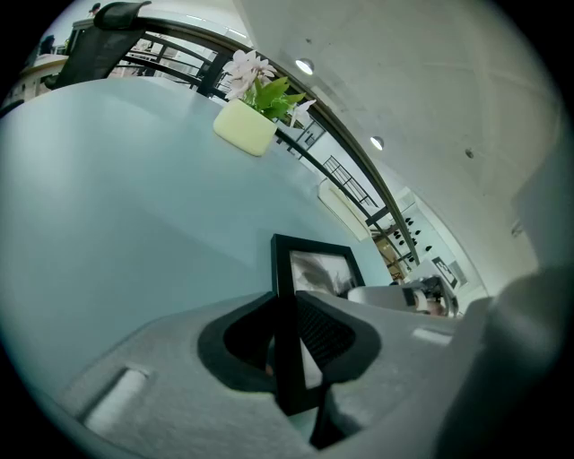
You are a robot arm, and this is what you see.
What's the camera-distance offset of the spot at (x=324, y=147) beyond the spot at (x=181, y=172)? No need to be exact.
510 centimetres.
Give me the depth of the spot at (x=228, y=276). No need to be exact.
9 centimetres.
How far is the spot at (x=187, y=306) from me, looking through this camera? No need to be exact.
6 centimetres.
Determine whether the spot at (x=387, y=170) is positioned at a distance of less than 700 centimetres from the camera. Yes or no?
Yes.
